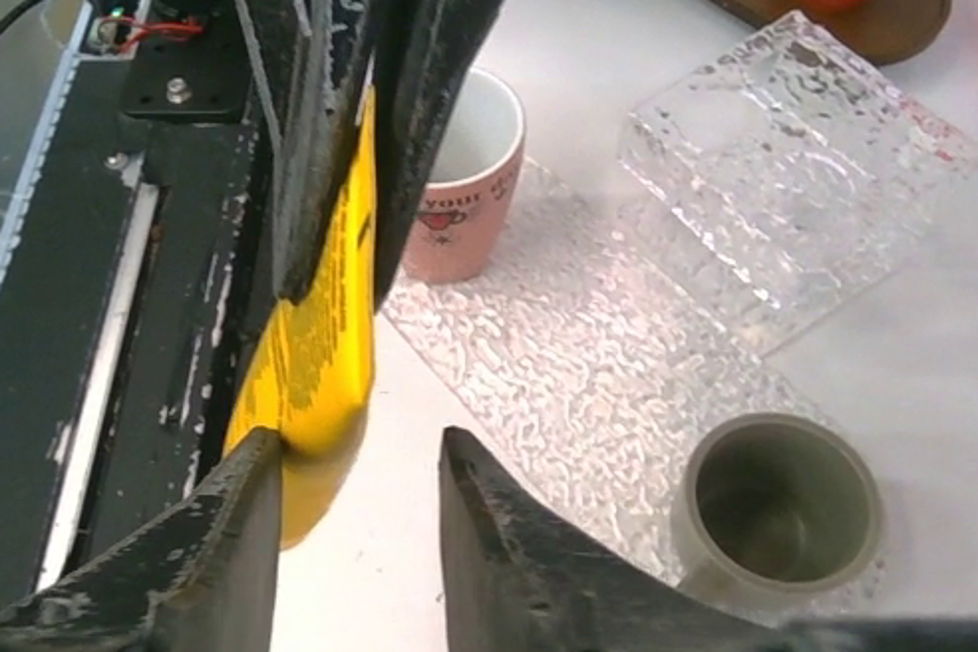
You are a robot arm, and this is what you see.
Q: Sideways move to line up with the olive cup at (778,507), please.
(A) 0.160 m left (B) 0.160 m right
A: B
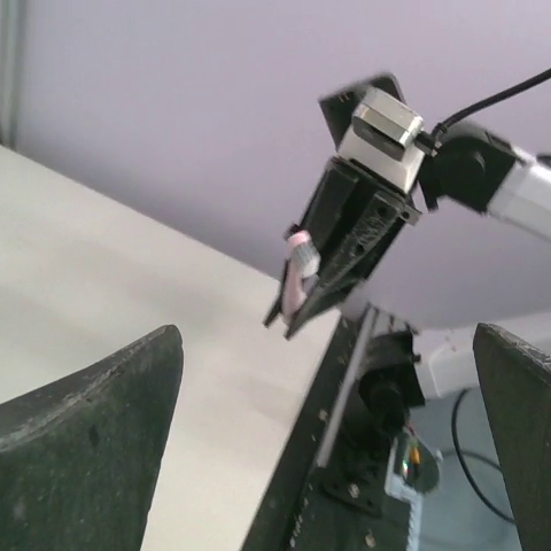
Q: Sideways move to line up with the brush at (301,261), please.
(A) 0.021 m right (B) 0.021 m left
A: B
